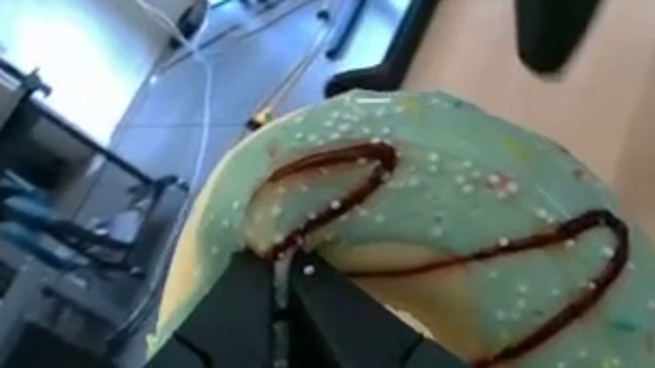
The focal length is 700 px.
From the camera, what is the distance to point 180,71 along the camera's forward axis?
5521 millimetres

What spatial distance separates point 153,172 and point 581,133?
4239mm

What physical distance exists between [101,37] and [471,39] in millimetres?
5093

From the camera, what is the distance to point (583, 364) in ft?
0.371

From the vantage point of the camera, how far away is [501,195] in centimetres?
11.5

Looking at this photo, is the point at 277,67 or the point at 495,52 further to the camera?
the point at 277,67

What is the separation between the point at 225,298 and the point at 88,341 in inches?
140.62

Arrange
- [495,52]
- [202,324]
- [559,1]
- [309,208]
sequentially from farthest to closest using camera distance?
[495,52]
[559,1]
[309,208]
[202,324]

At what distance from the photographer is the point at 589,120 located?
0.455 m

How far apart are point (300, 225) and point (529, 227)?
36 mm

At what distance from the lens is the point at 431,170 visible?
11.3 centimetres

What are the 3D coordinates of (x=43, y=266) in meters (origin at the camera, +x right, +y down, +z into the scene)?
(-1.489, 0.436, 3.467)

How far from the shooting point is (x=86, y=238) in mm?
3661

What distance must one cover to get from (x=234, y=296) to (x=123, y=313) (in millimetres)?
3514

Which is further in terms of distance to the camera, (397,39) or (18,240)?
(18,240)

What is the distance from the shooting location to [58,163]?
461.2cm

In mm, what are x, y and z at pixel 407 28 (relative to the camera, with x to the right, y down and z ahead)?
(74, -149, 682)

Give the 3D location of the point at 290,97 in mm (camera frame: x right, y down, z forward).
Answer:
(-203, -442, 3546)

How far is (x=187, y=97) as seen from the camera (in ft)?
16.229

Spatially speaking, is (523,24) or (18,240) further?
(18,240)

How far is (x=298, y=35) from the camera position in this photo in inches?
156.78

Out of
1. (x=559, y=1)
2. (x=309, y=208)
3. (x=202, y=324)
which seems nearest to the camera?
(x=202, y=324)

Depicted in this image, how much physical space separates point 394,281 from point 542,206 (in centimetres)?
2.7
